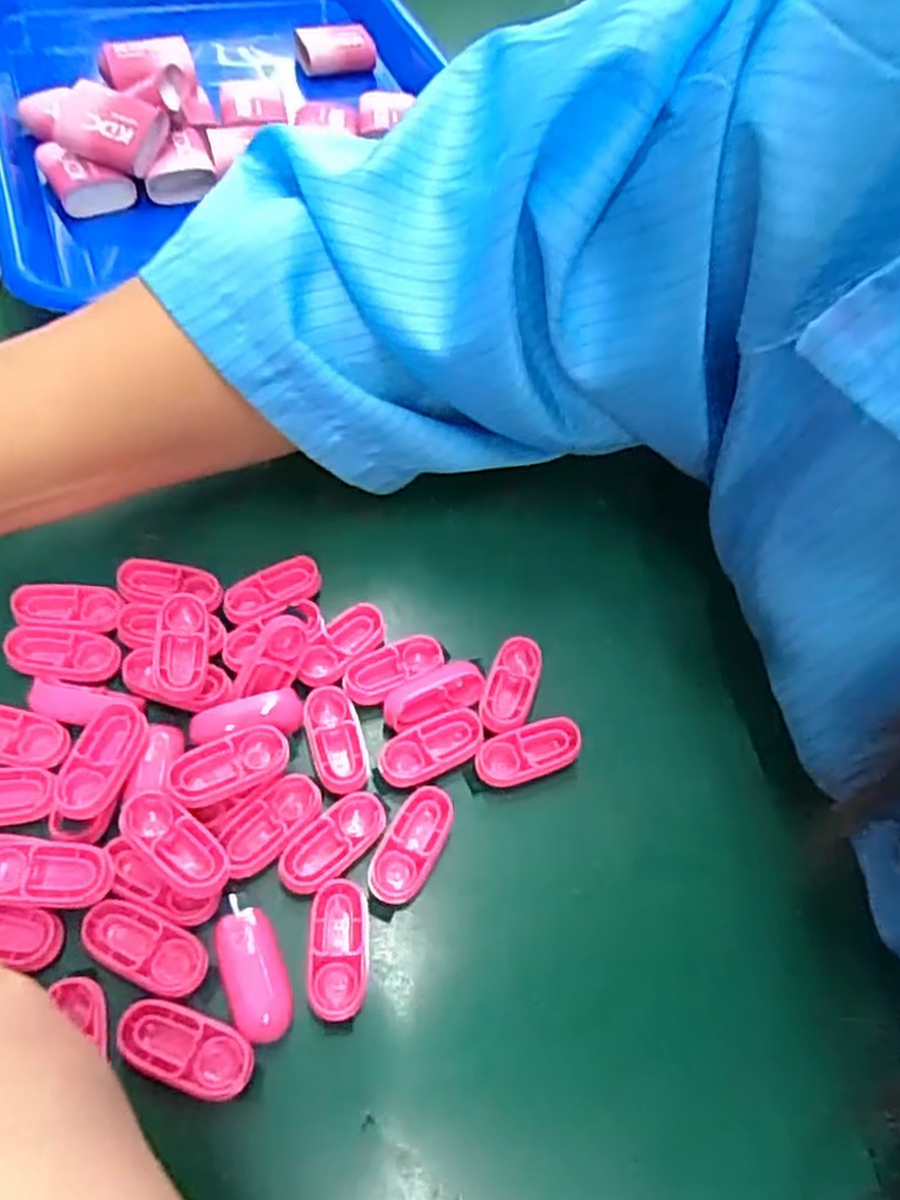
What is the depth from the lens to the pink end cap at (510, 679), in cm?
26.6
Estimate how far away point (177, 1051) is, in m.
0.196
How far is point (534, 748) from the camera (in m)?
0.250
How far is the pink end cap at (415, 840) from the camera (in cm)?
23.5
